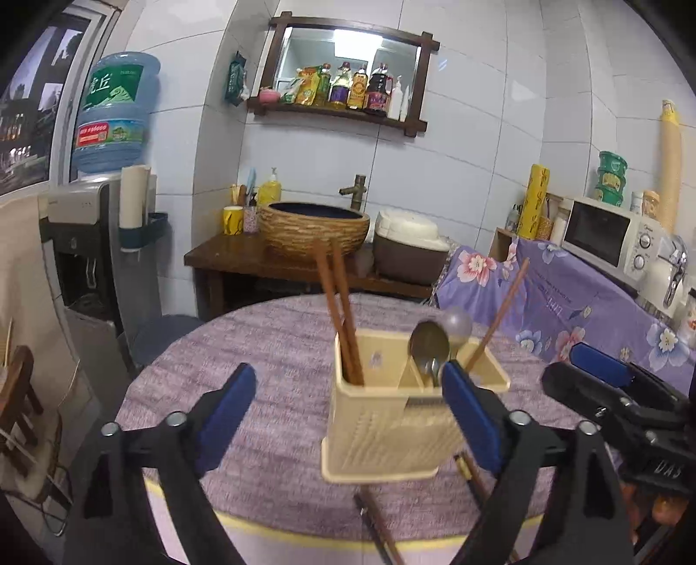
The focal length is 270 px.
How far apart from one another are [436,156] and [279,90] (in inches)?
30.38

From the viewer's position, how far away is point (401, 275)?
2.568 feet

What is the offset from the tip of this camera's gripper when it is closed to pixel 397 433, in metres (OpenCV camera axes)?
(0.039, 0.079, 0.060)

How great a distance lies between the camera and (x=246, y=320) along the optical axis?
0.468m

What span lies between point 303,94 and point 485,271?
0.966 m

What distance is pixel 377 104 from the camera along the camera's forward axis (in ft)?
2.802

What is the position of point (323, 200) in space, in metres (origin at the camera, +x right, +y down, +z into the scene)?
(-0.110, -0.404, 1.131)

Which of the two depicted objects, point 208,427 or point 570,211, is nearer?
point 208,427

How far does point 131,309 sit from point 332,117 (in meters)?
1.080

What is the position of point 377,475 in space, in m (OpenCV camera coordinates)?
(0.030, 0.196, 0.234)

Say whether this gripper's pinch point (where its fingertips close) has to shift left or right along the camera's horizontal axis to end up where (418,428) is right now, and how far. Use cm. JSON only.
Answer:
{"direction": "right", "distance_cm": 5.6}

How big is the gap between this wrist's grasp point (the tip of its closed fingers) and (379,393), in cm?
5.0

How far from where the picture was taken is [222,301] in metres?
0.817

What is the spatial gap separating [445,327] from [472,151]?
1.189 m

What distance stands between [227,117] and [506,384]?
3.618 ft

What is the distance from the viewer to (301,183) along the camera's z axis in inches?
42.97

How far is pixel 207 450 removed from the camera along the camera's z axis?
6.5cm

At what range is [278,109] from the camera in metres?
0.903

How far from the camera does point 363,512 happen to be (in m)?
0.196

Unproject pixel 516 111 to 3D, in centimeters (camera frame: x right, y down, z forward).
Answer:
(86.9, -93.5, 93.7)

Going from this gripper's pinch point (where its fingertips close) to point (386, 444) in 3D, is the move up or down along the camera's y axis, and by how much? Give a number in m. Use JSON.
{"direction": "down", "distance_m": 0.095}

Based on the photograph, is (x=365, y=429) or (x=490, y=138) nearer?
(x=365, y=429)

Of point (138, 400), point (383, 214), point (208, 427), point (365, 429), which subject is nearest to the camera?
point (208, 427)

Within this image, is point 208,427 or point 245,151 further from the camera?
point 245,151

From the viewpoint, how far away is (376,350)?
9.10 inches

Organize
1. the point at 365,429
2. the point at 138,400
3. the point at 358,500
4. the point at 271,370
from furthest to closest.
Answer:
the point at 271,370, the point at 138,400, the point at 358,500, the point at 365,429

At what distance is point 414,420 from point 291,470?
0.152 meters
